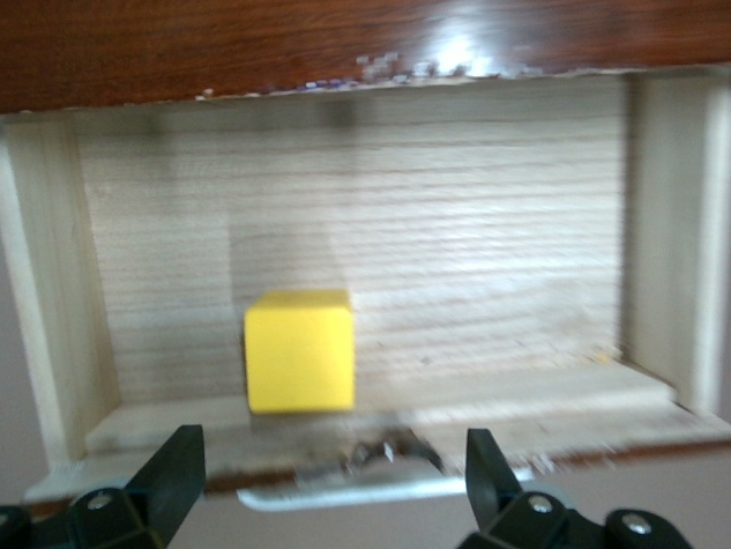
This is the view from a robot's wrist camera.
| block (x, y) | (x=299, y=351) |
